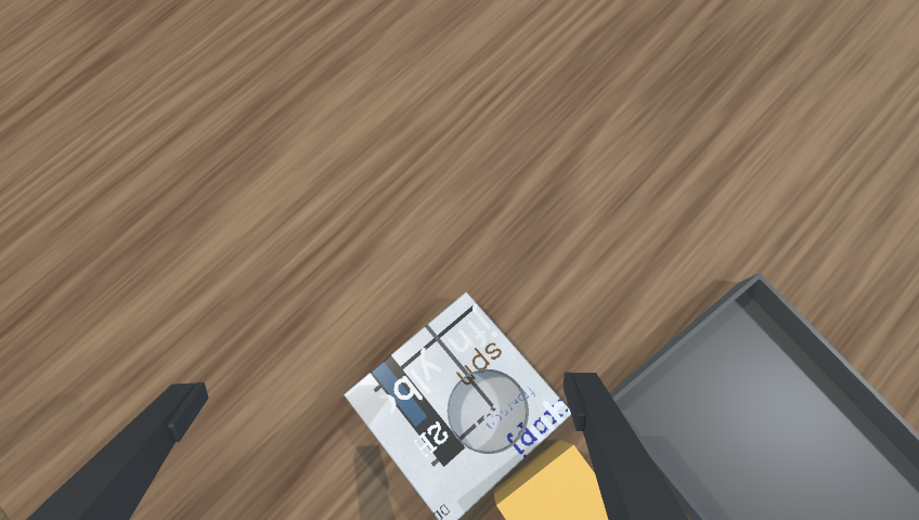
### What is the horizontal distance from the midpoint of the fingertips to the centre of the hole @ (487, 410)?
3.2 cm.

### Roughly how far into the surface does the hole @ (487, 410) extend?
1.5 cm.

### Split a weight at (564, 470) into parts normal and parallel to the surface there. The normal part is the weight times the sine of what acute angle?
90°.

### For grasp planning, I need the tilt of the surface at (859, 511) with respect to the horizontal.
0°.

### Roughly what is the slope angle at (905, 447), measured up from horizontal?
89°.

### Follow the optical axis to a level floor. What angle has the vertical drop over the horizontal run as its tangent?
74°.

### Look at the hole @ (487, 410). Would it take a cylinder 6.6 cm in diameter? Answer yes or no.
No.

